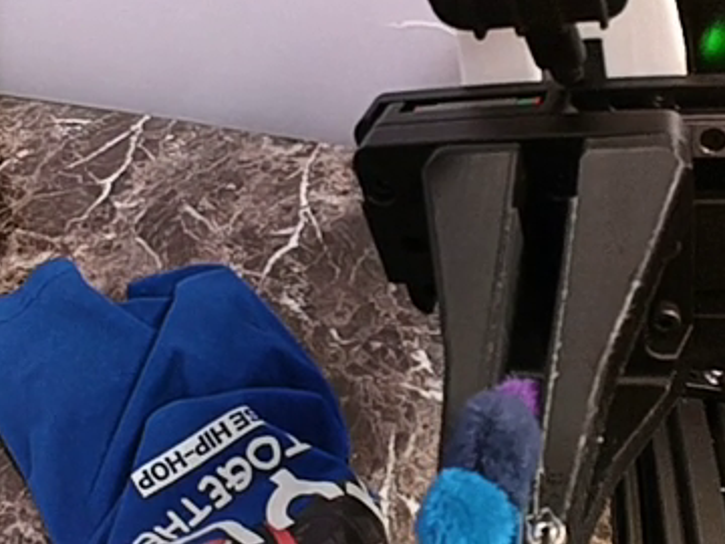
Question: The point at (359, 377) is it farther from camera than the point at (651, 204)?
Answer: yes

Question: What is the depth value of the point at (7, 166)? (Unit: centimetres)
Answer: 54.3

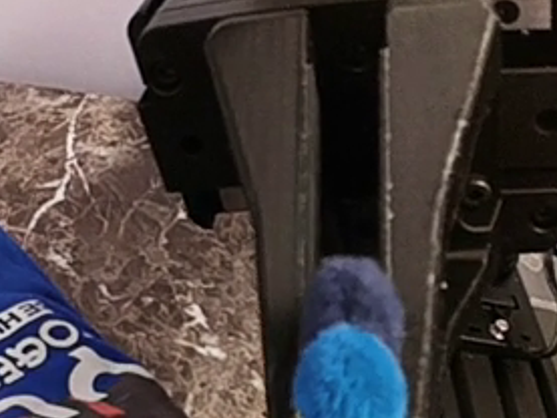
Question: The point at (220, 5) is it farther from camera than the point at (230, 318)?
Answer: no

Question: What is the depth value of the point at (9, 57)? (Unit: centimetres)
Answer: 62.1

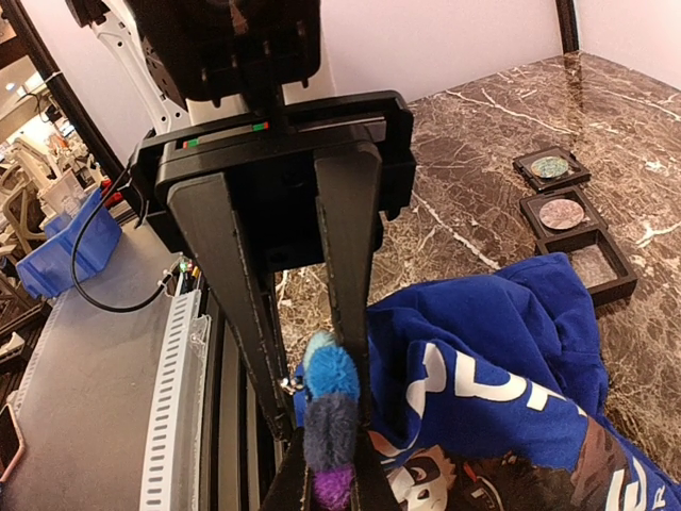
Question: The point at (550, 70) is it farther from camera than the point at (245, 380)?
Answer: yes

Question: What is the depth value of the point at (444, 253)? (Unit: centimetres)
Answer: 33.6

